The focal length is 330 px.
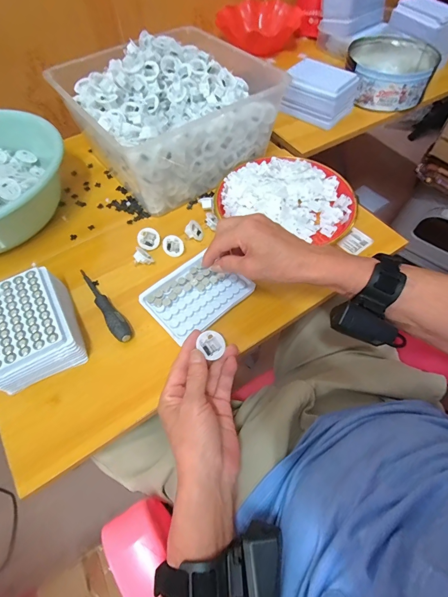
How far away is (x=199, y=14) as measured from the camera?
2.721 ft

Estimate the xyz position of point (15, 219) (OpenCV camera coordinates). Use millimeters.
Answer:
(-320, -122, 503)

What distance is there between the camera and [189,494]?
0.286 metres

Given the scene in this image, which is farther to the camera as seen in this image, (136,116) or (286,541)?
(136,116)

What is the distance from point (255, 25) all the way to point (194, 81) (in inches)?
19.23

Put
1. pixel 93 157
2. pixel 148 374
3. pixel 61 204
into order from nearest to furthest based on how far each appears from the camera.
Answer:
pixel 148 374
pixel 61 204
pixel 93 157

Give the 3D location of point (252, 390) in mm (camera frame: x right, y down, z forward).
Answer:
(49, 159, 565)

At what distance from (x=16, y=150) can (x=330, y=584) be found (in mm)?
706

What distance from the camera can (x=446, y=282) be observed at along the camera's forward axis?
34.9cm

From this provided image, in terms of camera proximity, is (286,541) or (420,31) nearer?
(286,541)

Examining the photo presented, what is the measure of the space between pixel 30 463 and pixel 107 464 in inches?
3.45

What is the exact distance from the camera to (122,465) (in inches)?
15.11

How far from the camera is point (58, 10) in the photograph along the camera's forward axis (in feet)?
2.199

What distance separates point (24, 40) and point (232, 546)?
94.7 cm

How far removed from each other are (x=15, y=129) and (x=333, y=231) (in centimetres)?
53.0

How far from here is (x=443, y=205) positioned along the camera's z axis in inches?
32.39

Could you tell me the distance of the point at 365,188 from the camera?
3.953 feet

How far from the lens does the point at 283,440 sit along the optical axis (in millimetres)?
358

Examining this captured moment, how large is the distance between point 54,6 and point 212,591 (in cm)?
97.5

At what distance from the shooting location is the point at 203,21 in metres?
0.844

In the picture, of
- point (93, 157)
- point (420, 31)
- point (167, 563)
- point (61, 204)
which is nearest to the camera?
point (167, 563)

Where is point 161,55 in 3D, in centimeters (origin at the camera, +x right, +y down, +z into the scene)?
(-10.2, -40.1, 54.0)
